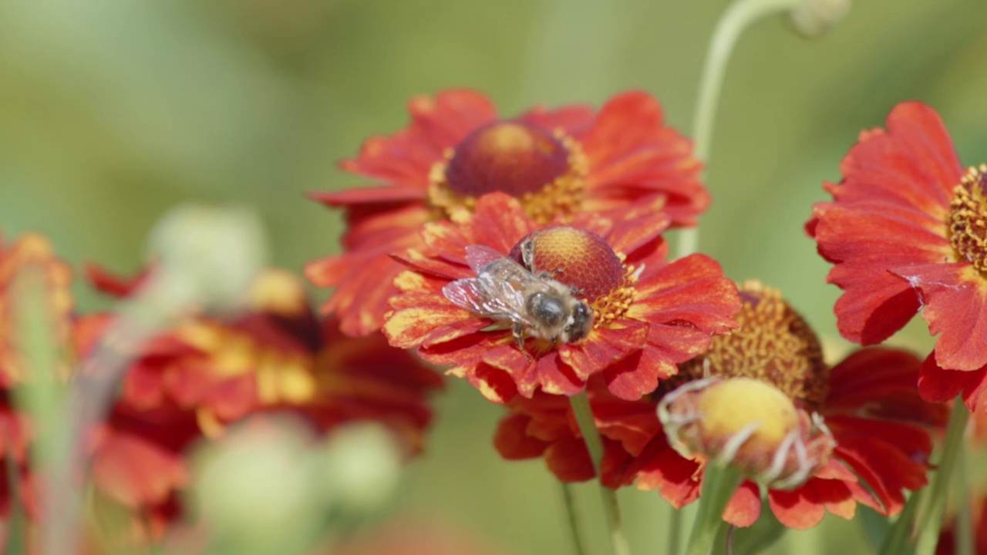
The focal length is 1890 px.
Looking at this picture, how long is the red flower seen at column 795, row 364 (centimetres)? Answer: 5
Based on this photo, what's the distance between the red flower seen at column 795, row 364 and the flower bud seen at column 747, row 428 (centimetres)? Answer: 4
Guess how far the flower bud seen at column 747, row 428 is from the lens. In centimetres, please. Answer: 18
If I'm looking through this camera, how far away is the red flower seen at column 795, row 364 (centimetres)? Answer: 22
